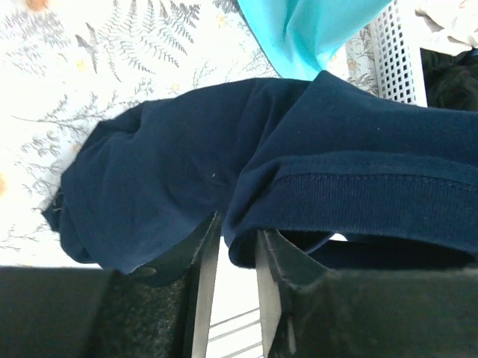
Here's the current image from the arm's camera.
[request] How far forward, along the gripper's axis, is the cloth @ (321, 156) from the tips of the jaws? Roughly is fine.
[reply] ~1 cm.
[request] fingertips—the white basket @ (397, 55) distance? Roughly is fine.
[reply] ~37 cm.
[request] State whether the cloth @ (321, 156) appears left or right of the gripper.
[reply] Right.
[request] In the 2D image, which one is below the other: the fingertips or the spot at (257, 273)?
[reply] The spot at (257, 273).
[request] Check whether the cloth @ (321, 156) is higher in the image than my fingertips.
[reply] Yes.
